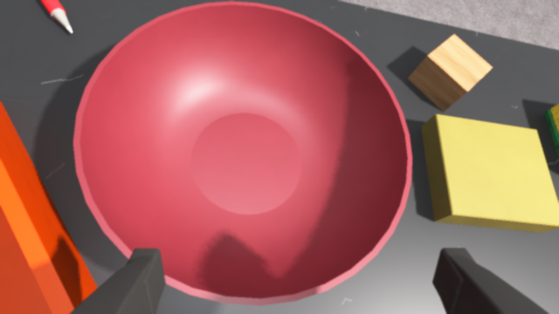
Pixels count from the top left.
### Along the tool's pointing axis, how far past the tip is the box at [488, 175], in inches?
Around 4.9 inches

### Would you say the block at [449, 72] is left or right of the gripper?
Right

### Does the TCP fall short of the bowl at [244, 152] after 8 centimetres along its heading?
Yes

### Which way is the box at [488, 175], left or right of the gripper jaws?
Right

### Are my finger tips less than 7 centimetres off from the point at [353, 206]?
No

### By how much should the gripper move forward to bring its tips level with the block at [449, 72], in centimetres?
Around 18.0 centimetres

